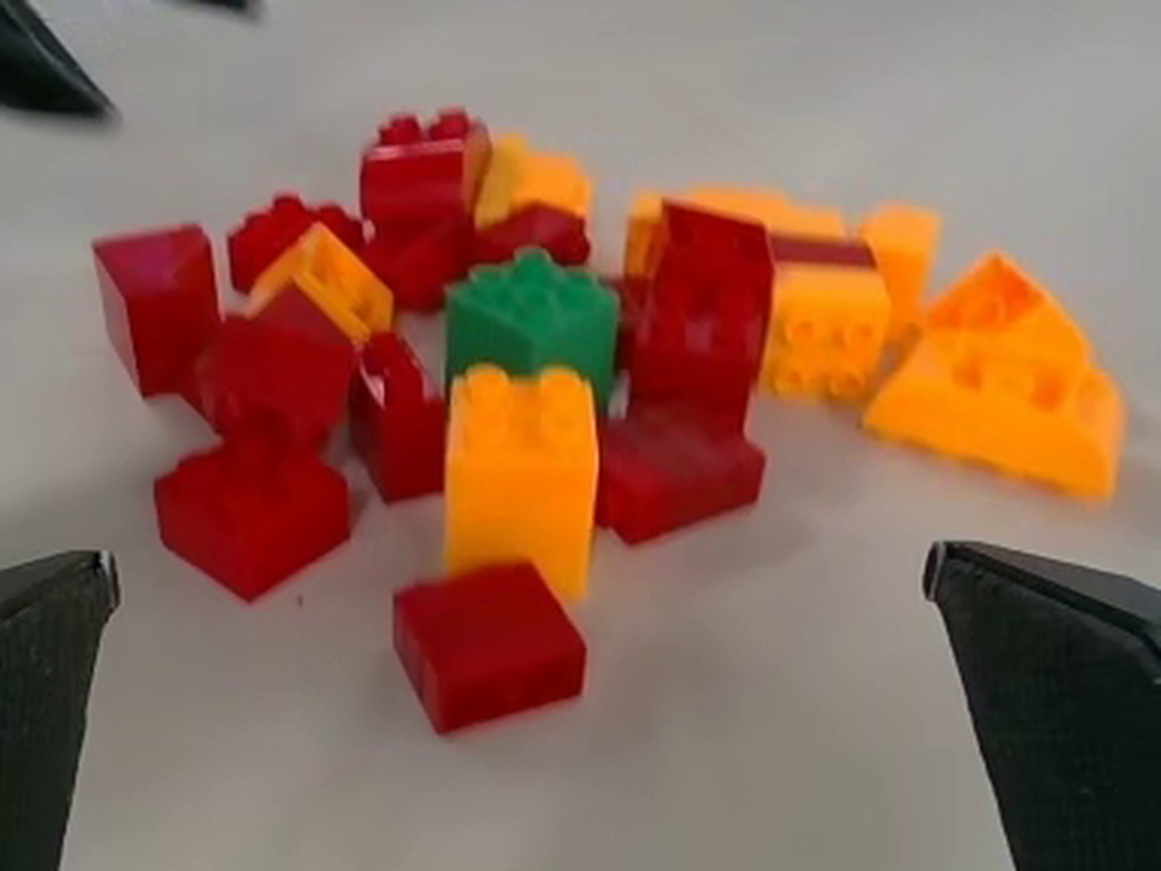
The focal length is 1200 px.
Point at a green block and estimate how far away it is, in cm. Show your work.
Position in the image: (533, 325)
Endpoints: (444, 308), (617, 339)
Apparent size = sqrt((617 - 444)^2 + (339 - 308)^2) = 176 px
Real size ≈ 4.4 cm
Distance from the camera = focal length * real size / apparent size = 1200 * 4.4 / 176 = 30.0 cm
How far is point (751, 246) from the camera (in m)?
0.326
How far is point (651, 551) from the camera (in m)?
0.280
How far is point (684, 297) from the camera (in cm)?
31.4
